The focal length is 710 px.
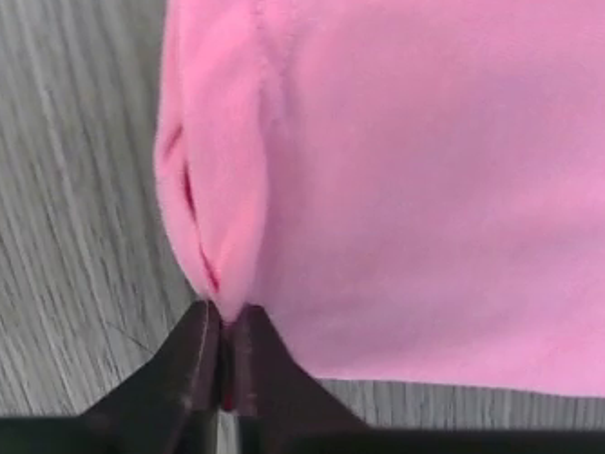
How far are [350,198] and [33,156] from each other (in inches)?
2.39

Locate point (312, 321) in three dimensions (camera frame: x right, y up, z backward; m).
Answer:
(0.002, -0.020, -0.150)

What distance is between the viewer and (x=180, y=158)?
5.10 inches

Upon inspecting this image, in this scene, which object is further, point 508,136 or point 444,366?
point 444,366

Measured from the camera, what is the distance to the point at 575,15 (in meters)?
0.127

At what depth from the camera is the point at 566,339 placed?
15.9 cm

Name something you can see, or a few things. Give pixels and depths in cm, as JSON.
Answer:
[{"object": "pink cloth", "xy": [508, 73], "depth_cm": 13.0}]

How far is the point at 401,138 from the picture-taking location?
0.441 feet

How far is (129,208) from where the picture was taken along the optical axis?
0.447 ft

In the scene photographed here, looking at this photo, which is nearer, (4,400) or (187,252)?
(187,252)

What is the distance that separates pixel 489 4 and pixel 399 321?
65 mm

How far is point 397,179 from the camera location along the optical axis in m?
0.138

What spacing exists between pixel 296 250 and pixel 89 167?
0.043m

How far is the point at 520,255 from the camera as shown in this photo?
147 millimetres

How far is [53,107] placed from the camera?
125 mm

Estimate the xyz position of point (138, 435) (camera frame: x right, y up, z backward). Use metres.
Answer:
(-0.018, -0.023, -0.077)
